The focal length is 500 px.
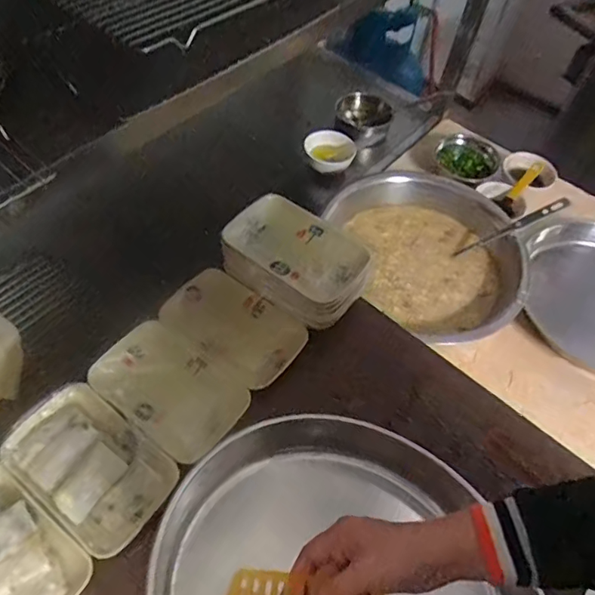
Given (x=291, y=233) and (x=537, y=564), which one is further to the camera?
(x=291, y=233)

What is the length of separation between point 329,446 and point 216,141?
67.9 centimetres

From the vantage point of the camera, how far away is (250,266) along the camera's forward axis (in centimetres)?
67.1

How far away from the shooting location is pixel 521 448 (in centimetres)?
62.7

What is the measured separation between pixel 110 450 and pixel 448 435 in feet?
1.350

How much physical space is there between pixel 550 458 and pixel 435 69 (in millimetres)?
1317

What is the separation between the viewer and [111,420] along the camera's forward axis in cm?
58.8

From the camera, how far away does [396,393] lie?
671 mm

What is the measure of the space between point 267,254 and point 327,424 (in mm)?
242

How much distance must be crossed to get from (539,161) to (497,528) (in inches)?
34.30

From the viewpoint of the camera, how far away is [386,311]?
854 mm

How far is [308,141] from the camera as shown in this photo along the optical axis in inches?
43.70

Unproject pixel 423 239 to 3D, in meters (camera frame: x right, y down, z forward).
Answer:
(0.234, -0.107, 0.936)

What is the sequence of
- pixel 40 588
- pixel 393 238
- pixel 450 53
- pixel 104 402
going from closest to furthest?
pixel 40 588
pixel 104 402
pixel 393 238
pixel 450 53

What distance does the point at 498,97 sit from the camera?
1.798 m

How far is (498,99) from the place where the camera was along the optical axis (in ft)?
5.904

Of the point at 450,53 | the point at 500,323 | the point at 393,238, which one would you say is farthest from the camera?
the point at 450,53

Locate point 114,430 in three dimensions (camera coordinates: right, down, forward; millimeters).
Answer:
(-211, 154, 581)

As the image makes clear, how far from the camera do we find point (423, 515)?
1.812 feet

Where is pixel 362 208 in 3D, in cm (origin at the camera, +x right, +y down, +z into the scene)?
(12.5, -17.2, 97.7)

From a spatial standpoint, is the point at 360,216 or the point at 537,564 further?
the point at 360,216

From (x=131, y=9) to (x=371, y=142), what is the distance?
1.831ft

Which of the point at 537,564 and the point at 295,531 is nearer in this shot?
the point at 537,564
